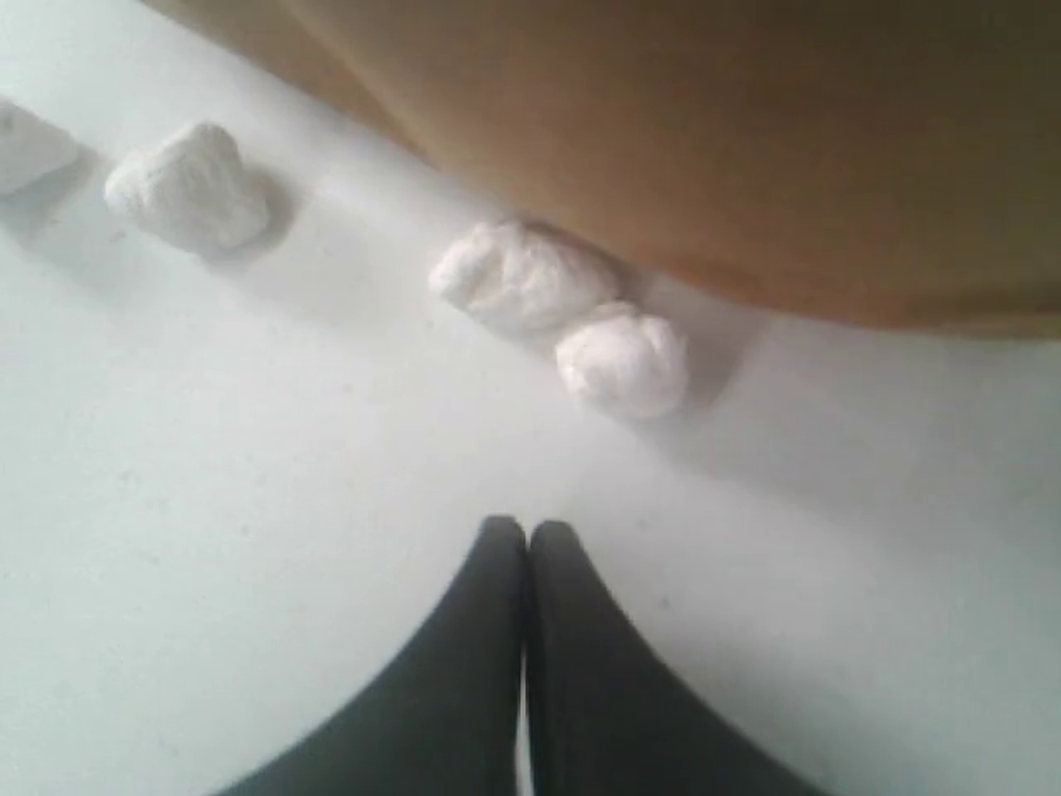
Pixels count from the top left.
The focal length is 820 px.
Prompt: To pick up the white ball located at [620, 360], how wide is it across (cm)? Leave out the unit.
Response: 2.0

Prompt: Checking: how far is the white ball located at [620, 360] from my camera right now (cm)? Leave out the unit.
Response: 12.0

